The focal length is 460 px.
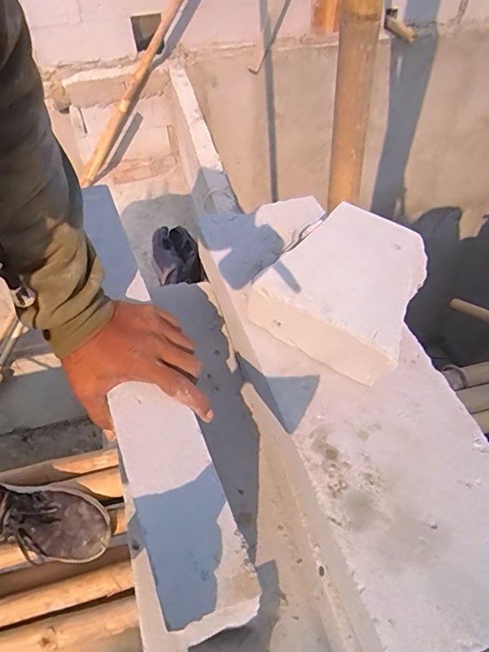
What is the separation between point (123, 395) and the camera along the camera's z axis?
44.8cm

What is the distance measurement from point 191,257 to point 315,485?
1.746 meters

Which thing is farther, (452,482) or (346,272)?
(346,272)

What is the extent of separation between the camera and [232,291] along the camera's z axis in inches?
23.75

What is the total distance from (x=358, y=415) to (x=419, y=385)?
0.086 meters

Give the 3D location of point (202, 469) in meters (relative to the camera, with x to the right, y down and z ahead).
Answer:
(-0.038, 0.128, 0.405)

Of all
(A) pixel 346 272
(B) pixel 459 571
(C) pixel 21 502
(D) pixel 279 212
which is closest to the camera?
(B) pixel 459 571

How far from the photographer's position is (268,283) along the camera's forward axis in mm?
514

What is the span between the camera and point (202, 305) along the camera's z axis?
0.786 m

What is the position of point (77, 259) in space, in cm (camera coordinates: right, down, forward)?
(-14.7, -5.9, 40.1)

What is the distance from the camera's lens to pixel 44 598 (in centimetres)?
78.2

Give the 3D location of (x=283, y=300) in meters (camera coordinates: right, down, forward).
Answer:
(0.043, -0.028, 0.504)

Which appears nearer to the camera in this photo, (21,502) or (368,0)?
(368,0)

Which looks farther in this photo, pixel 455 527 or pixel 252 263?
pixel 252 263

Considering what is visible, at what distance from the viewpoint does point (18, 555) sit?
820 millimetres

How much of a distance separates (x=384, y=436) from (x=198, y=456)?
7.96 inches

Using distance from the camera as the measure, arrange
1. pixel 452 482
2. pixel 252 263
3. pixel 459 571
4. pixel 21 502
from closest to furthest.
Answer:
1. pixel 459 571
2. pixel 452 482
3. pixel 252 263
4. pixel 21 502

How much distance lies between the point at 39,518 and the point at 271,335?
1.838 feet

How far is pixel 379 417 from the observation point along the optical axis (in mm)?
496

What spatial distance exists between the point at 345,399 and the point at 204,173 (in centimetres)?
154.8

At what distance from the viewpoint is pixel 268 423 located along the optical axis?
63.3 cm

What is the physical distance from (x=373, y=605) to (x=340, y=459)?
0.128 m

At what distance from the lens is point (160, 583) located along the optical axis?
347mm
